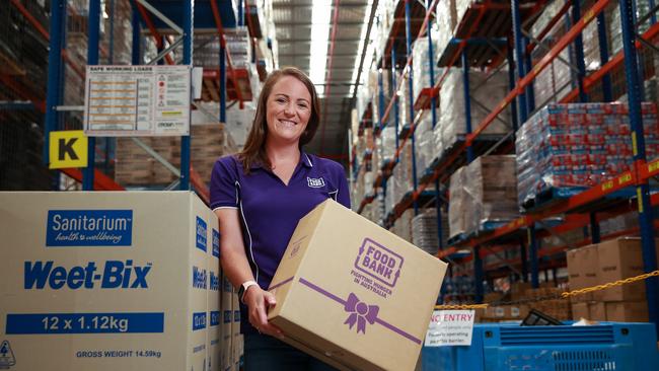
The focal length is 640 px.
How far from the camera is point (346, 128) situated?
26.2 metres

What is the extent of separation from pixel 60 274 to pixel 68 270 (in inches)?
0.8

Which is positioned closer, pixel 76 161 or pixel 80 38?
pixel 76 161

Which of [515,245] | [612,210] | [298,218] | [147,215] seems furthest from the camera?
[515,245]

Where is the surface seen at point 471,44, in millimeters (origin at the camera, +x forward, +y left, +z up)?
(8695, -1942, 1928)

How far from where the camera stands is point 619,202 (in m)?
5.91

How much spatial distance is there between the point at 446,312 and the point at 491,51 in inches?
287

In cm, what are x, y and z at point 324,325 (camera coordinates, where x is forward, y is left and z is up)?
(162, 1, -36)

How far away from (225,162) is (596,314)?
377 centimetres

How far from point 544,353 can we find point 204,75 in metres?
7.36

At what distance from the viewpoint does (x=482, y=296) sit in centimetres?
875

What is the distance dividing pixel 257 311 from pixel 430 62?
911 cm

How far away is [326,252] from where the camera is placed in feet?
5.59

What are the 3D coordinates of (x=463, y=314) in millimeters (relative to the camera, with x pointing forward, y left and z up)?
(2479, -522, -502)

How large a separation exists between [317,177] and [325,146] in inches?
1033

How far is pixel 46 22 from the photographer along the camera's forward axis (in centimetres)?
782

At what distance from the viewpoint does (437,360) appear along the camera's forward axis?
289 cm

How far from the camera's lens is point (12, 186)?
6.96 metres

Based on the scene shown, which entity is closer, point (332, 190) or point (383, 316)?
point (383, 316)

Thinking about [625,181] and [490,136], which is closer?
[625,181]

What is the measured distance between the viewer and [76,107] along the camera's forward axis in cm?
453

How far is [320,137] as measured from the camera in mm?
27172

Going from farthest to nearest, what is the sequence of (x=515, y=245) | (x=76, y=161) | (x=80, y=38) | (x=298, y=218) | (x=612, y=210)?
(x=515, y=245)
(x=80, y=38)
(x=612, y=210)
(x=76, y=161)
(x=298, y=218)
